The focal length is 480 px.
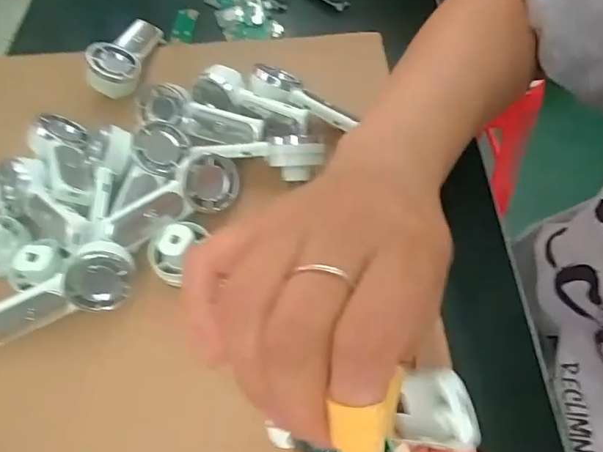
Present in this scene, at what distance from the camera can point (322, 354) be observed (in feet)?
0.424

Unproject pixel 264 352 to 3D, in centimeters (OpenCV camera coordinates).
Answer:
(-1.0, 3.4, 12.9)

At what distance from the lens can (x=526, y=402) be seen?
27.6 cm

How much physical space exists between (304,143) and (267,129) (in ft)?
0.182

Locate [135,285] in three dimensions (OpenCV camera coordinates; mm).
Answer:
(-102, 36, 294)

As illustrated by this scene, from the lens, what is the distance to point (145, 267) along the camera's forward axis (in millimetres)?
298

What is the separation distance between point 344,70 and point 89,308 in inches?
11.22

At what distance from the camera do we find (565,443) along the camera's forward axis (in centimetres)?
26.1

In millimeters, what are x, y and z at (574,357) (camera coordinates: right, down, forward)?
(151, 73, 268)

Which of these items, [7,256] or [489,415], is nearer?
[489,415]

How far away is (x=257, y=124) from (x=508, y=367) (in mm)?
231

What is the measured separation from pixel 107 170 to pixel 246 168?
0.094m

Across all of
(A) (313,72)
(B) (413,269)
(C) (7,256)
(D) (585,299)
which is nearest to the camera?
(B) (413,269)

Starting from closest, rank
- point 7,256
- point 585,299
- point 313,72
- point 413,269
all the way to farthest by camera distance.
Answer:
point 413,269 < point 585,299 < point 7,256 < point 313,72

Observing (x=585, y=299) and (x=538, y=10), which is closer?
(x=585, y=299)

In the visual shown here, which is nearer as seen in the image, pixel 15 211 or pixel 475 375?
pixel 475 375

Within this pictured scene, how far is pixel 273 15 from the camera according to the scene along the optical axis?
0.450 metres

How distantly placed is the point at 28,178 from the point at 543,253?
331 mm

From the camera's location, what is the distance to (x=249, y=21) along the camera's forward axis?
440 mm

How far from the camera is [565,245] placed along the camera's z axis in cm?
25.9

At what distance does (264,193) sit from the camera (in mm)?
347

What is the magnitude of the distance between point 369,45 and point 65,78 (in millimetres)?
259

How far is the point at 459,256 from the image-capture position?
12.96 inches
